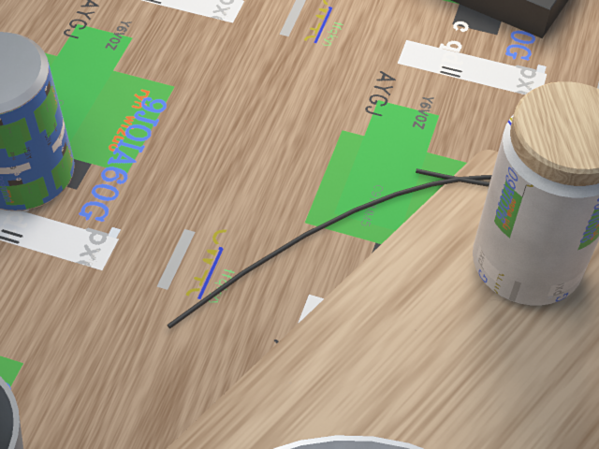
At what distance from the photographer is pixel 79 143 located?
774 mm

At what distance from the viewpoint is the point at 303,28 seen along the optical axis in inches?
33.34

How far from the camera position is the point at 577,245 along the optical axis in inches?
25.01

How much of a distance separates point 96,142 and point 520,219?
1.073 feet

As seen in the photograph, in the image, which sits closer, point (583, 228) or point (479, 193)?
point (583, 228)

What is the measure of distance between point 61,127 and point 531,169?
0.320m

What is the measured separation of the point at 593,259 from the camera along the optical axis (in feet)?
2.359

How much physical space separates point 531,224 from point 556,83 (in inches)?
3.34

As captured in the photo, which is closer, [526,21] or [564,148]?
[564,148]

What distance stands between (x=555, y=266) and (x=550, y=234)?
0.116 ft

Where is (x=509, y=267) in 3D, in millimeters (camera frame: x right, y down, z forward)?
(135, 27, 665)

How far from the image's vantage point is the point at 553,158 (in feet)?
1.912

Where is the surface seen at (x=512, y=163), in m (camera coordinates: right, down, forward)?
(0.124, -0.036, 0.605)

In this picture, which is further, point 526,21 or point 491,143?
point 526,21

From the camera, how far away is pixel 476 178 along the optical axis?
0.755m

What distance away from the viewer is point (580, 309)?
2.283ft

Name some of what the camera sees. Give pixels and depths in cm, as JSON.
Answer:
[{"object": "jar", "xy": [543, 197], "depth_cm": 59.9}]

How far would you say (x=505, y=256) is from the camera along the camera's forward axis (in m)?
0.661
